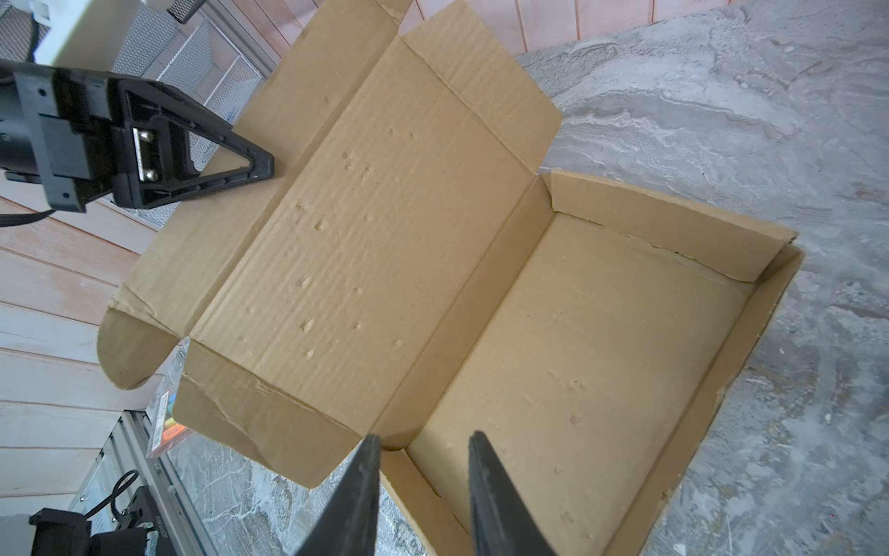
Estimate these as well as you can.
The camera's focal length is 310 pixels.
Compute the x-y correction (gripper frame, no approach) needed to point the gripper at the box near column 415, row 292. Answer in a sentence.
The gripper should go 4 millimeters left and 45 millimeters down.
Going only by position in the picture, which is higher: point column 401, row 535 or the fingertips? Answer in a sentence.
The fingertips are higher in the picture.
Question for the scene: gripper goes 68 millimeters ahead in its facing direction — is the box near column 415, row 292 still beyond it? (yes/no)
Yes.
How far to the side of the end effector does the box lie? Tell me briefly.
4 millimeters left.
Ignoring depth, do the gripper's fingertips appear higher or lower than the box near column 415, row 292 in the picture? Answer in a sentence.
The gripper's fingertips are lower in the picture.
